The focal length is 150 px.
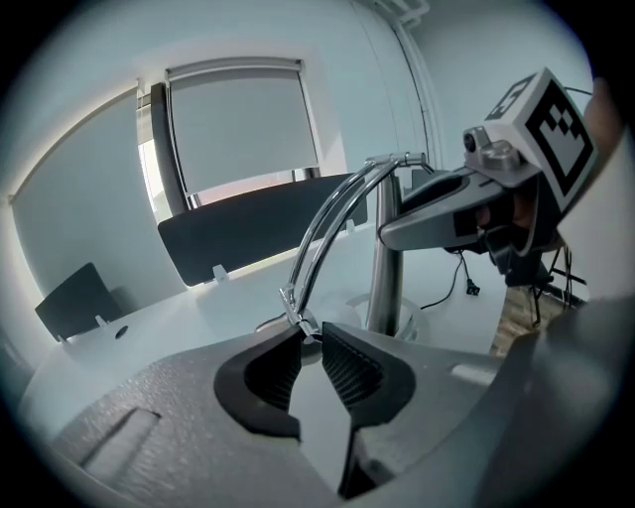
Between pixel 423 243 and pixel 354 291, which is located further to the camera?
pixel 354 291

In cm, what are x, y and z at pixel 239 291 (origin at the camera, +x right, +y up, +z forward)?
(-22.6, -11.5, 40.7)

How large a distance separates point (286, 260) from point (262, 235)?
12.4 centimetres

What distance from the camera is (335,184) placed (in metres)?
0.561

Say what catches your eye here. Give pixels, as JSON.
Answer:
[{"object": "small joint", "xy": [301, 320]}]

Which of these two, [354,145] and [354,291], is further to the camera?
[354,145]

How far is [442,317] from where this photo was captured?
212 millimetres

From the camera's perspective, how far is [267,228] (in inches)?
19.60

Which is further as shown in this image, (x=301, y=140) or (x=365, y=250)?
(x=301, y=140)

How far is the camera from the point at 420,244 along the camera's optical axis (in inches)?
4.03

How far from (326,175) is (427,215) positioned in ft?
2.657

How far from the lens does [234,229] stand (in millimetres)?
447

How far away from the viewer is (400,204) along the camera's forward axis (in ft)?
0.429

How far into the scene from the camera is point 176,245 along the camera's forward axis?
364 millimetres

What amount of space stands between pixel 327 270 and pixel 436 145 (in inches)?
59.41

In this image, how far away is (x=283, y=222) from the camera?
518 mm

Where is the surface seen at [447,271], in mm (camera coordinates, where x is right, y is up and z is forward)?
(339, -49, 310)

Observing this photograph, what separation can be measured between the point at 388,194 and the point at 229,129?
81.0 centimetres
